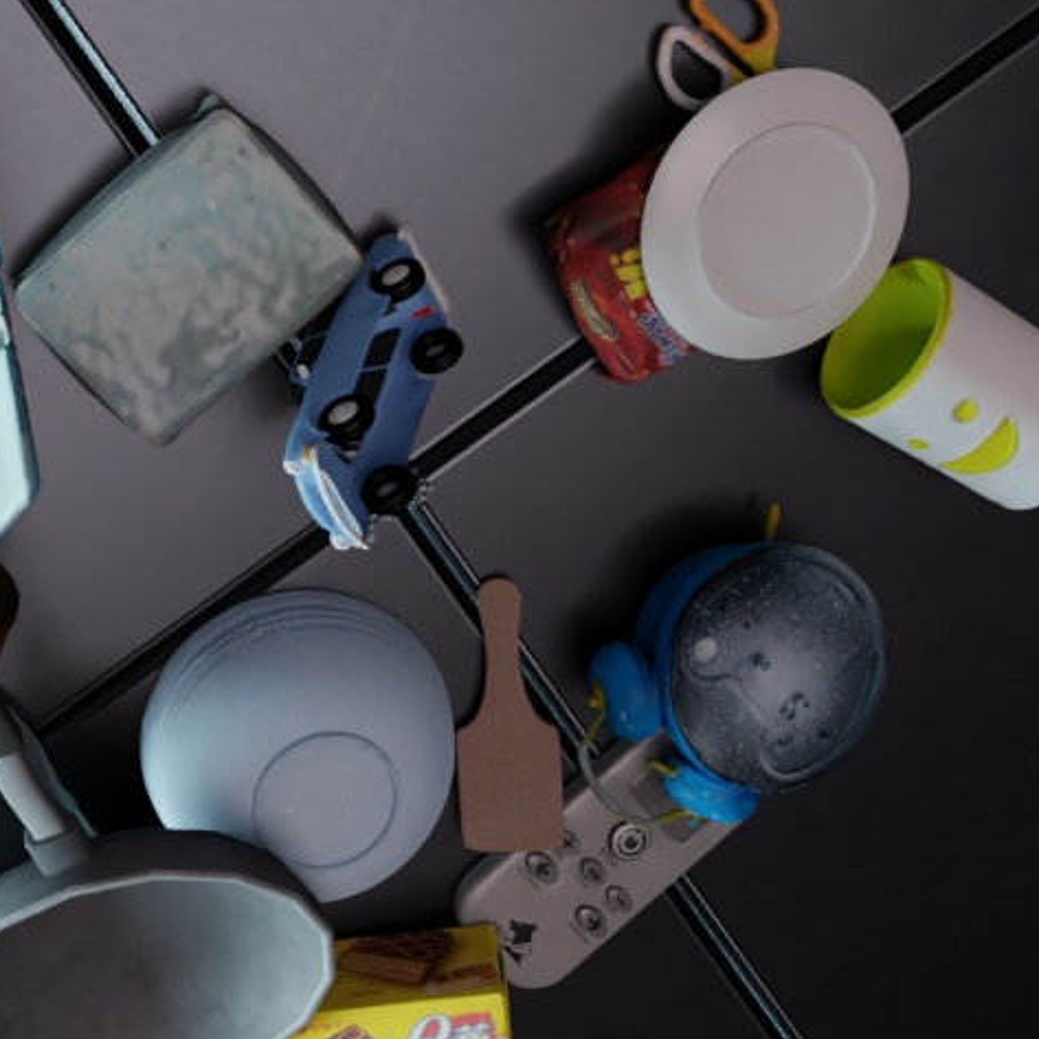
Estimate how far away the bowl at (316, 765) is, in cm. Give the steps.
Edges: (139, 745), (454, 745)
Real span parallel to the image plane ≈ 14.4 cm
Apparent span = 454 - 139 = 315 px
Focal length ≈ 2020 px
Depth = focal length · real span / apparent span = 2020 · 14.4 / 315 = 92.3 cm
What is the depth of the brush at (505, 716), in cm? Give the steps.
Edges: (510, 578), (510, 853)
Real span parallel to the image plane ≈ 13.2 cm
Apparent span = 853 - 578 = 275 px
Depth = focal length · real span / apparent span = 2020 · 13.2 / 275 = 97.0 cm
